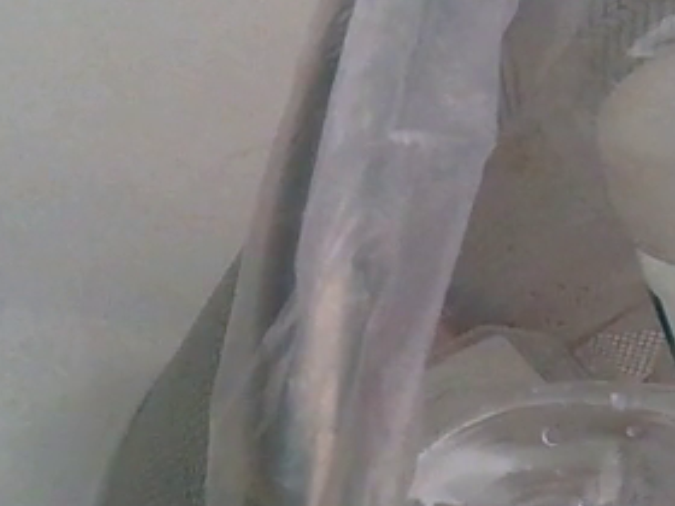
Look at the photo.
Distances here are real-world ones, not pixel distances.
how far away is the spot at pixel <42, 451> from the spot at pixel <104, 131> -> 4.8 inches
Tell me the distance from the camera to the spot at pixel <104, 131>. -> 14.6 inches
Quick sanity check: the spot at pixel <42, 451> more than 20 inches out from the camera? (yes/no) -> No
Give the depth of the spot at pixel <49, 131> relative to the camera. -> 14.2 inches
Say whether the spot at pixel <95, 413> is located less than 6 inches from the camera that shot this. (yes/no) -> No
